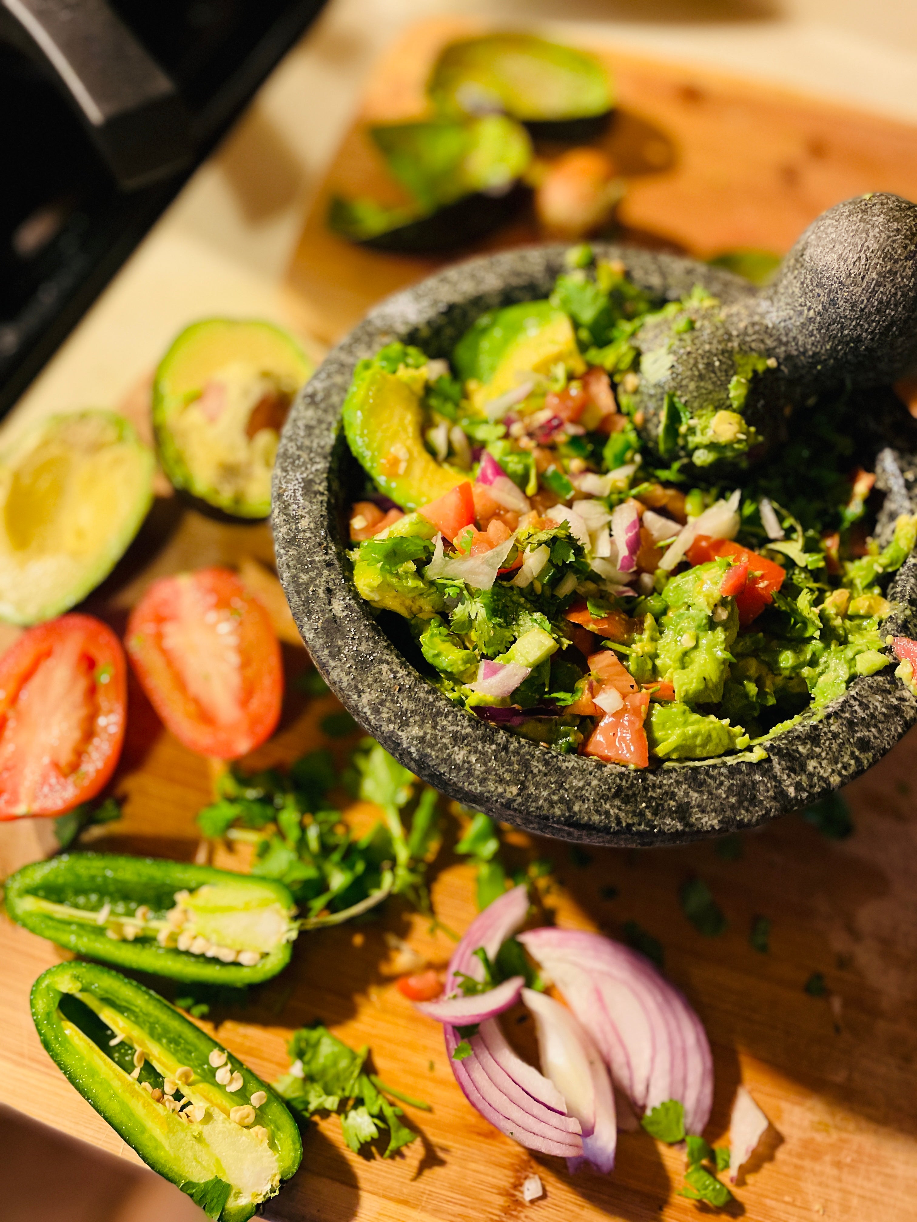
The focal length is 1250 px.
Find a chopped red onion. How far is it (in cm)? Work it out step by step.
Location: (631, 1019)
Edge pixels: (550, 929), (709, 1112)
Span in pixels = sqrt((709 - 550)**2 + (1112 - 929)**2) = 242 px
Physical span ~ 7.2 cm
Distance = focal length * physical span / span in pixels = 1250 * 7.2 / 242 = 37.2 cm
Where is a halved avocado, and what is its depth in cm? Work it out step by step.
Location: (440, 183)
Edge pixels: (337, 232), (528, 139)
Span in pixels = sqrt((528 - 337)**2 + (232 - 139)**2) = 212 px
Physical span ~ 8.6 cm
Distance = focal length * physical span / span in pixels = 1250 * 8.6 / 212 = 50.7 cm
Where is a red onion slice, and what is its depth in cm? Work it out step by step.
Location: (576, 1077)
Edge pixels: (532, 989), (610, 1170)
Span in pixels = sqrt((610 - 532)**2 + (1170 - 989)**2) = 197 px
Physical span ~ 5.7 cm
Distance = focal length * physical span / span in pixels = 1250 * 5.7 / 197 = 36.2 cm
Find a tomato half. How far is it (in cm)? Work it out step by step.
Location: (208, 661)
Edge pixels: (174, 578), (245, 752)
Span in pixels = sqrt((245 - 174)**2 + (752 - 578)**2) = 188 px
Physical span ~ 6.2 cm
Distance = focal length * physical span / span in pixels = 1250 * 6.2 / 188 = 41.2 cm
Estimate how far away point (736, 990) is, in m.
0.380
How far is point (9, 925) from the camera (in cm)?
37.9
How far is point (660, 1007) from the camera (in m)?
0.369
